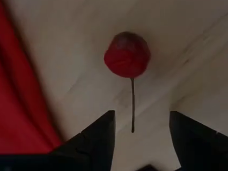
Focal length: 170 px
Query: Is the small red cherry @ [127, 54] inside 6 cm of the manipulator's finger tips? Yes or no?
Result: Yes.
